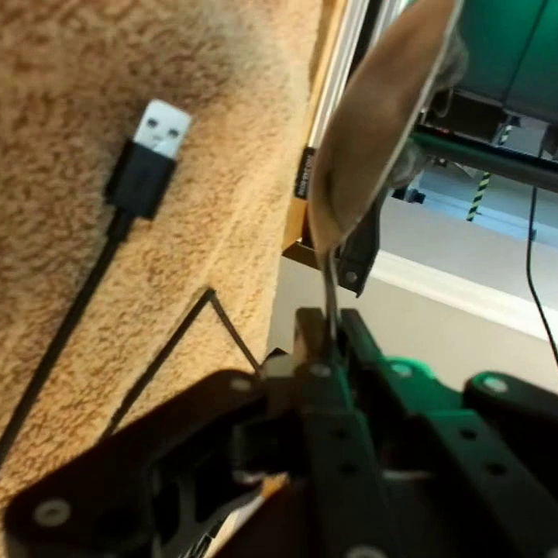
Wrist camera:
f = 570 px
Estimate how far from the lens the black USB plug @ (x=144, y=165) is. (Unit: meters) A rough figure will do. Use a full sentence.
The black USB plug @ (x=144, y=165) appears at a camera distance of 0.15 metres.
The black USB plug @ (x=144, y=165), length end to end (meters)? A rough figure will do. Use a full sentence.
In real life, the black USB plug @ (x=144, y=165) is about 0.04 metres long.
